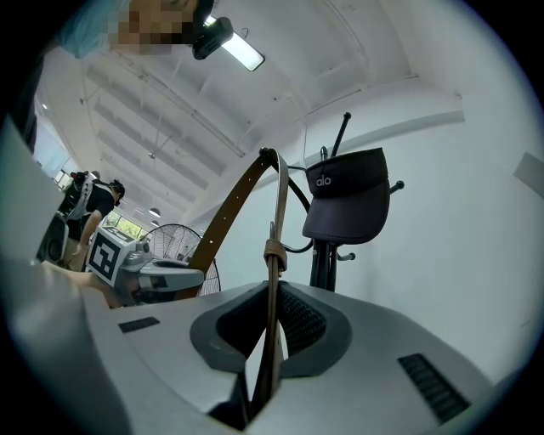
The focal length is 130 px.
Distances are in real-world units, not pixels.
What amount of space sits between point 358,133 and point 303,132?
72.3 cm

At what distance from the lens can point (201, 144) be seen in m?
2.58

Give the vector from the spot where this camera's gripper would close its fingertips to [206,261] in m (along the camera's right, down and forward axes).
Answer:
(-0.106, 0.017, 0.086)

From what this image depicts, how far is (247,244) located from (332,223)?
903 mm

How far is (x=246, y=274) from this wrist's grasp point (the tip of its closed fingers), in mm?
822

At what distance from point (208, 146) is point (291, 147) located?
242.1cm

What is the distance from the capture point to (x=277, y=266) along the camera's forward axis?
108mm

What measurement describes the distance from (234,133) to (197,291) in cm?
271.1

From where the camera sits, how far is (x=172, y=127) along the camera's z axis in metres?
2.14

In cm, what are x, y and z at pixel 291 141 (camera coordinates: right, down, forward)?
(19.6, -90.4, 136.2)

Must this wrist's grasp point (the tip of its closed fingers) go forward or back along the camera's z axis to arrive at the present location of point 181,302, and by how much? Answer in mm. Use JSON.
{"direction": "back", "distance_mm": 47}

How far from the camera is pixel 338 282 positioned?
1.478ft

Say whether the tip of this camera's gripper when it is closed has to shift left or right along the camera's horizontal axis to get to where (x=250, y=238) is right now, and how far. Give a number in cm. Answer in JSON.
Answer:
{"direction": "left", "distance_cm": 18.6}

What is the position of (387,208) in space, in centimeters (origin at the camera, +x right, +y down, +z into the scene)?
(15.8, -1.5, 14.7)

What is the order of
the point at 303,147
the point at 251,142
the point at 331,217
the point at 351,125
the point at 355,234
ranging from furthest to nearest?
the point at 251,142 > the point at 303,147 > the point at 351,125 > the point at 331,217 > the point at 355,234

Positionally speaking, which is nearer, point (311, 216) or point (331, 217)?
point (331, 217)

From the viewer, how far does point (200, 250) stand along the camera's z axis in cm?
19.4

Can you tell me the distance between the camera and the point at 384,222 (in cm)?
14.4

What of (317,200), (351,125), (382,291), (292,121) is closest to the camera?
(317,200)

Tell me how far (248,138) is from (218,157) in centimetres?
114.6

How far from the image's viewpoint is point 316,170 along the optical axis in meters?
0.20

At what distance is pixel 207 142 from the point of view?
251.0cm

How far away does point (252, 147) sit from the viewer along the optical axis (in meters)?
2.37

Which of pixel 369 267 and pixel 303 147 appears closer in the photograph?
pixel 369 267

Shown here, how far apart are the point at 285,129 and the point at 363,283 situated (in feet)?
6.98

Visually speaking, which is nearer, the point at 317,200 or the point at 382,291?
the point at 317,200

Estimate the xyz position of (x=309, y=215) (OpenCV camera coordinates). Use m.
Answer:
(0.062, -0.006, 0.219)
